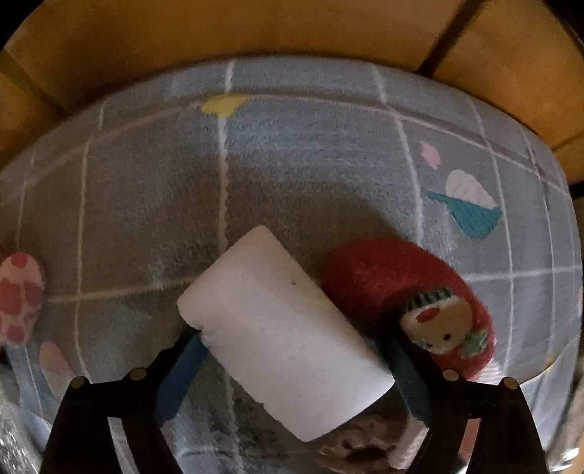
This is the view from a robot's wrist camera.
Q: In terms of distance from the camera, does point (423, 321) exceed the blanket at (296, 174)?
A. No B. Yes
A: A.
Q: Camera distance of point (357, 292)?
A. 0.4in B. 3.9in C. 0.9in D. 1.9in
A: B.
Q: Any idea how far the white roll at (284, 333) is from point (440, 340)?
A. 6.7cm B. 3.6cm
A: A.
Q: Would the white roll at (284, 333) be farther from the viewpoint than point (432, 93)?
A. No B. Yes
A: A.
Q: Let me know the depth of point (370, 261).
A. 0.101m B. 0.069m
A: A.
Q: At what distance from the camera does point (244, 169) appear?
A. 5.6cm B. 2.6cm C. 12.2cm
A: C.
